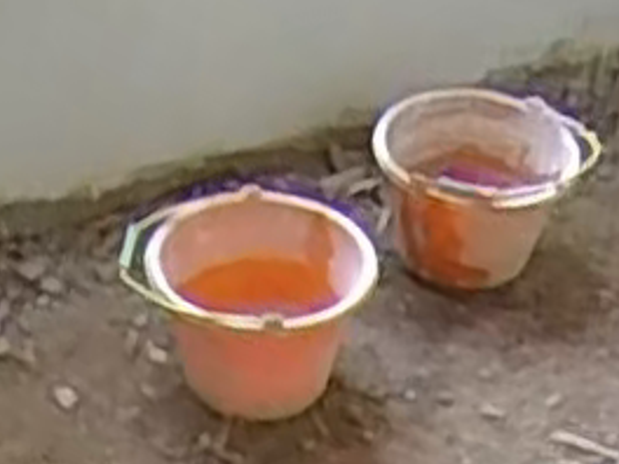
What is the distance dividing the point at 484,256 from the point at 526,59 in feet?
1.600

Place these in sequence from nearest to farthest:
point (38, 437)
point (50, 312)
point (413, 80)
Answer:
point (38, 437)
point (50, 312)
point (413, 80)

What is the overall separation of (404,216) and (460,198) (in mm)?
86

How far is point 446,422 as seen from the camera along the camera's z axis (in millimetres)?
1933

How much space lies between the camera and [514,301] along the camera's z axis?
2.114 meters

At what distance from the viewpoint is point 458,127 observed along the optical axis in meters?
2.185

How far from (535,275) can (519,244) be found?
55 millimetres

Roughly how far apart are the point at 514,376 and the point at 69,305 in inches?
23.71

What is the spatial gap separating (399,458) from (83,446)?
0.388 m

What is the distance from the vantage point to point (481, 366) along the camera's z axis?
2.005m

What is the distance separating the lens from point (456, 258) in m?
2.105

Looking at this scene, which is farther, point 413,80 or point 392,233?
point 413,80

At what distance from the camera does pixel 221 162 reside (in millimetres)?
2210

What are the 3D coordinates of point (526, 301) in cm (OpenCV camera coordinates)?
(29.7, 9.5, 211.3)

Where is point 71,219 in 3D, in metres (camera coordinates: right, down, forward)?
(-0.340, -0.019, 2.182)

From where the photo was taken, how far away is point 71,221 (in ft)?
7.151

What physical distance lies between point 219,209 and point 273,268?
0.334 feet

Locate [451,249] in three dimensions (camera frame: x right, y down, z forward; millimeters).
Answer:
(193, 24, 2103)

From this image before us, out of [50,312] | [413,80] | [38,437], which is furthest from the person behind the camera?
[413,80]

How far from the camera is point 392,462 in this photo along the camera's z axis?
1872mm

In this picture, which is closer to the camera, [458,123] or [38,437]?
[38,437]

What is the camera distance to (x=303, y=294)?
190.6 cm

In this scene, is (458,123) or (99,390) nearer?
(99,390)
